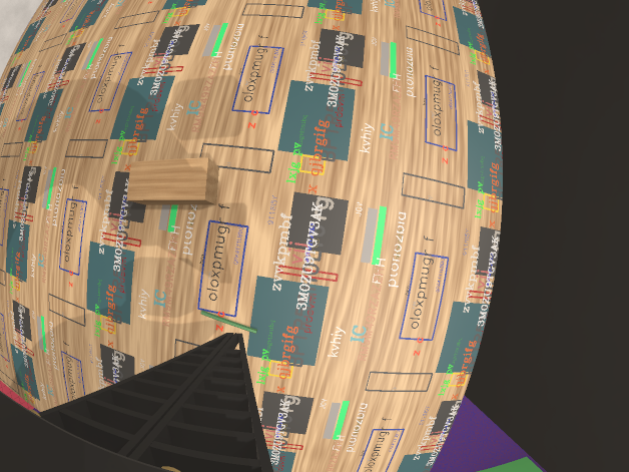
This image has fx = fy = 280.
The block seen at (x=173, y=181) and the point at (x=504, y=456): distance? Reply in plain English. A straight line from the block seen at (x=173, y=181) to the point at (x=504, y=456) would be 2.051 m long.
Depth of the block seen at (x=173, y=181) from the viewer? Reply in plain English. Measured from the camera, the block seen at (x=173, y=181) is 0.169 m away.
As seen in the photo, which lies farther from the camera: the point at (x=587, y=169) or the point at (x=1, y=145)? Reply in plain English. Between the point at (x=587, y=169) and the point at (x=1, y=145), the greater distance from the camera belongs to the point at (x=587, y=169).
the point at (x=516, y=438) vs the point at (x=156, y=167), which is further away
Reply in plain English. Of the point at (x=516, y=438) and the point at (x=156, y=167), the camera is farther from the point at (x=516, y=438).
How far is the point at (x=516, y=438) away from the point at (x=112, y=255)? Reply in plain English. From the point at (x=516, y=438) to the point at (x=112, y=255) it is 0.621 m.
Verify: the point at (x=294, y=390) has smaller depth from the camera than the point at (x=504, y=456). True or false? true
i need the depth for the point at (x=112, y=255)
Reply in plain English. The point at (x=112, y=255) lies at roughly 0.191 m from the camera.
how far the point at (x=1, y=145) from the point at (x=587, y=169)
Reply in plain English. The direct distance between the point at (x=1, y=145) and the point at (x=587, y=169) works out to 0.826 m.
